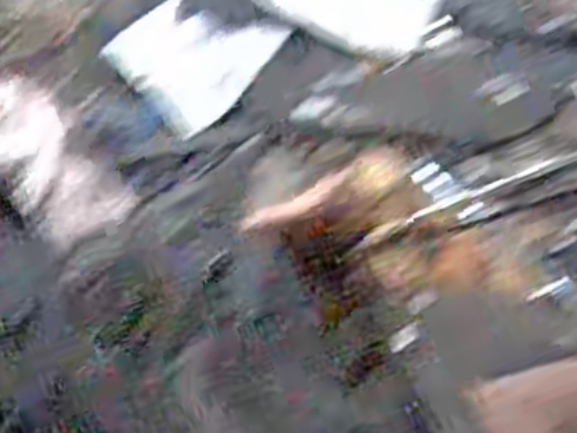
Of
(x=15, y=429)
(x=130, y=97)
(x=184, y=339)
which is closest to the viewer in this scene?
(x=15, y=429)

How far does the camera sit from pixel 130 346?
0.566m

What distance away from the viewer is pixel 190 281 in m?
0.609

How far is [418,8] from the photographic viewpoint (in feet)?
2.885

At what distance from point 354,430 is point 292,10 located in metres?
0.426

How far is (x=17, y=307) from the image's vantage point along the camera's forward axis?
57.2cm

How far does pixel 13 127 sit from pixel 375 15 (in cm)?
34.0

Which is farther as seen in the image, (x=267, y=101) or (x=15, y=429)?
(x=267, y=101)

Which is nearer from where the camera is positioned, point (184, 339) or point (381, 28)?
point (184, 339)

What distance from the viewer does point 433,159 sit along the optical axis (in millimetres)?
790

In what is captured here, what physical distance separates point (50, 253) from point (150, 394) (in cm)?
12.0

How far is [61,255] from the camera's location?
60.5cm

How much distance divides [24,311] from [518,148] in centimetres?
43.1

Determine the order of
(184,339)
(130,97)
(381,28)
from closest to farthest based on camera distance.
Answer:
(184,339)
(130,97)
(381,28)

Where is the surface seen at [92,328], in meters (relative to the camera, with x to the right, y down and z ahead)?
(-0.118, 0.067, 0.568)

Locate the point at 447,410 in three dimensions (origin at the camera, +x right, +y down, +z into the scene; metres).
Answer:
(0.096, 0.120, 0.615)

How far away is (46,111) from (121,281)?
20.4 cm

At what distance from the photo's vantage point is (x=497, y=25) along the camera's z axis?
87.7 cm

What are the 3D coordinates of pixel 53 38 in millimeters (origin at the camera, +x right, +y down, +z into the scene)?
(-200, -152, 810)

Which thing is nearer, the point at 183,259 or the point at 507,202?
the point at 183,259

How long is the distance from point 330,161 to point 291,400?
24.5 cm

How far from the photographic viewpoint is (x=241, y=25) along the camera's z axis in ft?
2.702

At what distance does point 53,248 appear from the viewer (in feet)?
2.001
